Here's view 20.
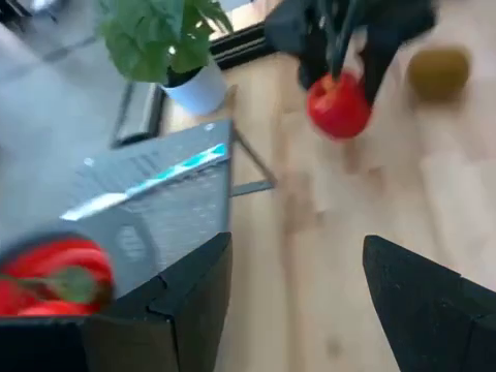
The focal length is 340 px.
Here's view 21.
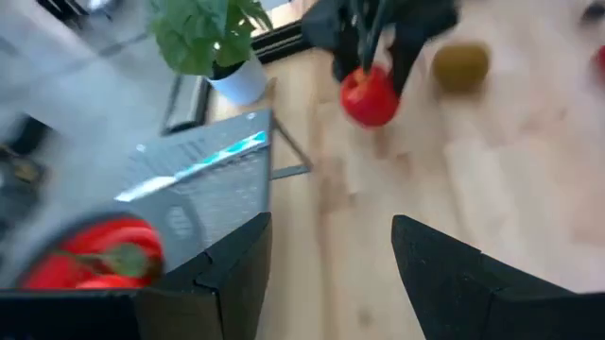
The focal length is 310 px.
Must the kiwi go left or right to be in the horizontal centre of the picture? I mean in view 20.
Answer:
left
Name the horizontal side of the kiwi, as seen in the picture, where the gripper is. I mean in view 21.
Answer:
left
